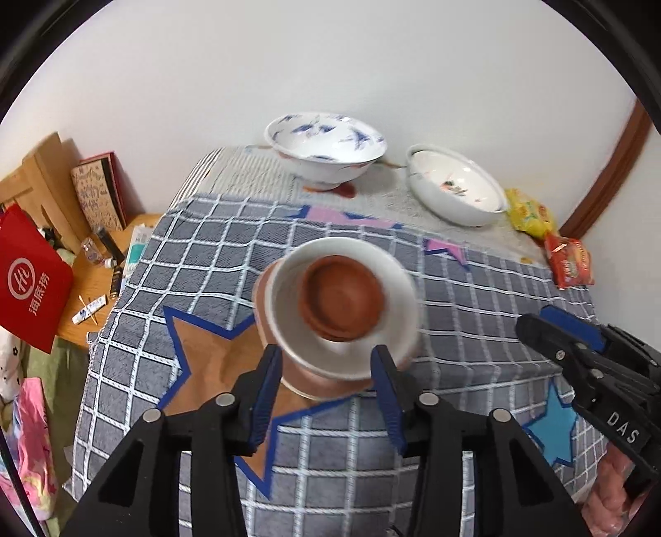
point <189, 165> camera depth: 0.408 meters
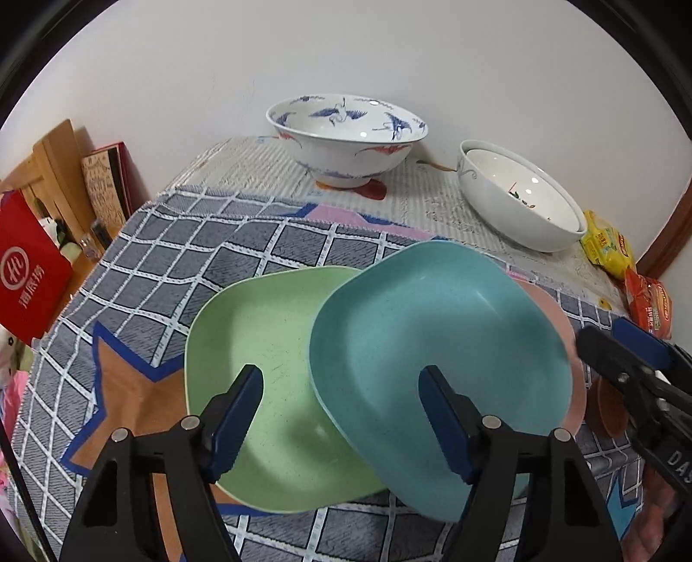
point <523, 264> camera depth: 0.213 meters
